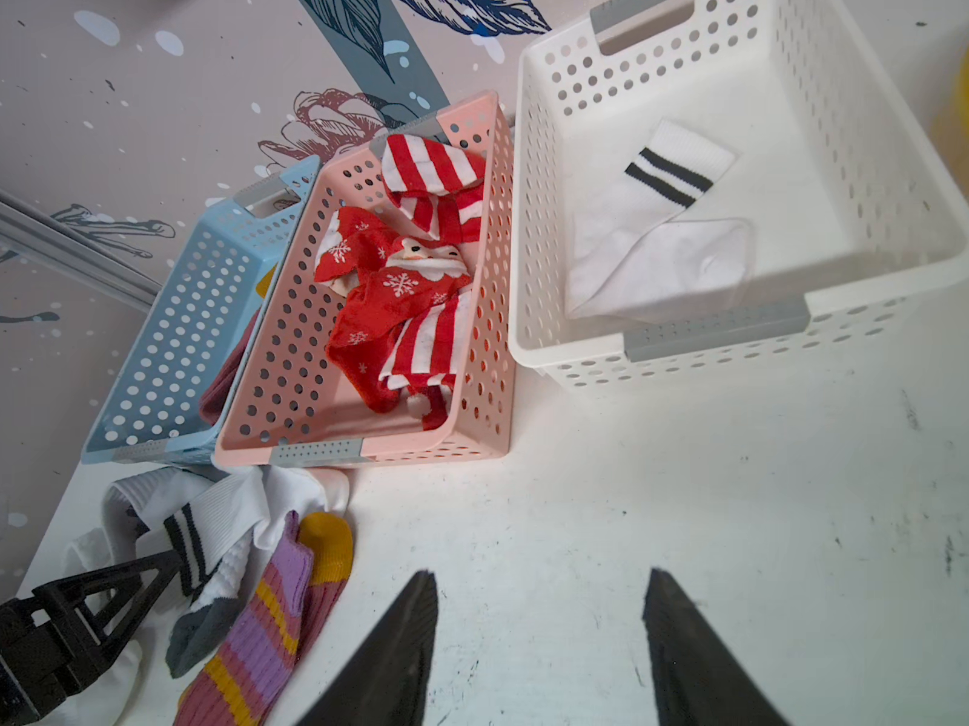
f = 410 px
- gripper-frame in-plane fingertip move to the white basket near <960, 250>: right by 17.0 centimetres, up by 5.1 centimetres
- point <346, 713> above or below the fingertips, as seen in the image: below
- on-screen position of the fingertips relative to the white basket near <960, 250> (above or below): below
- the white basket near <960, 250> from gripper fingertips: 20.5 centimetres
